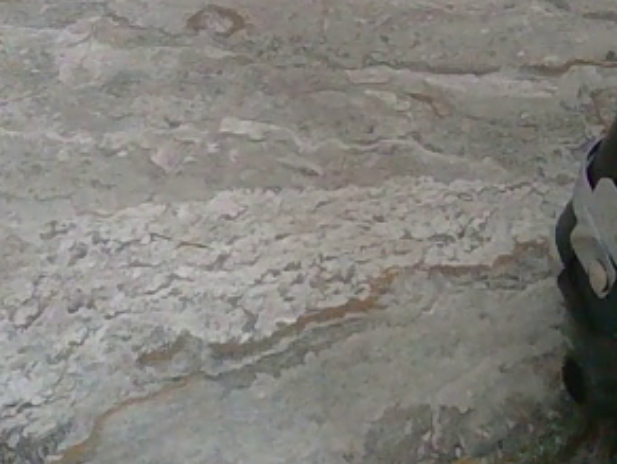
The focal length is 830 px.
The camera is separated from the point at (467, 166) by 19.3 cm.
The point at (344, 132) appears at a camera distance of 19.5 cm.
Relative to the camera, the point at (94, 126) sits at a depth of 19.1 cm.
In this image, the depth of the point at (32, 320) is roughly 16.5 cm.
